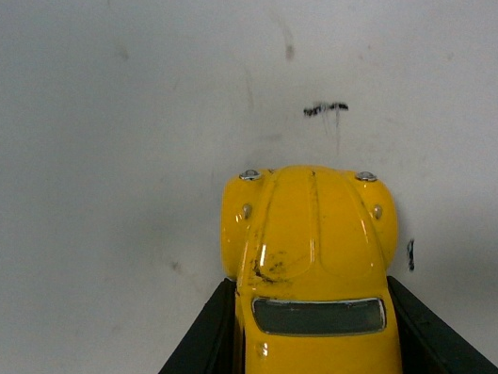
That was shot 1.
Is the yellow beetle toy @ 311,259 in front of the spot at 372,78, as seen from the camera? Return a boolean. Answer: True
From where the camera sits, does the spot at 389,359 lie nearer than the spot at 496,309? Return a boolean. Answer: True
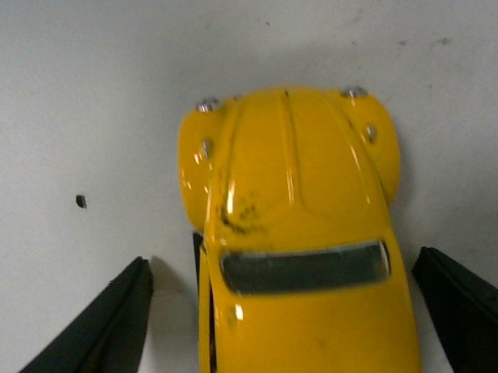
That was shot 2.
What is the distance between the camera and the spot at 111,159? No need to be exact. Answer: 4 inches.
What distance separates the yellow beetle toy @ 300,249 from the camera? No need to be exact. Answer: 3 inches.
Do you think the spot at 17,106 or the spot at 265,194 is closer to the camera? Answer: The spot at 265,194.
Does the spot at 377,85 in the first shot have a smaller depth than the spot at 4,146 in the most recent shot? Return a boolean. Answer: False
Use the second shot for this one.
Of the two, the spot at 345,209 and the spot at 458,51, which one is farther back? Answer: The spot at 458,51.
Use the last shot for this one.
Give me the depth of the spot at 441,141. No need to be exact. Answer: 4 inches.
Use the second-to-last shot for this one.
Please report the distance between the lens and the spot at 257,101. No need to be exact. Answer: 5 inches.
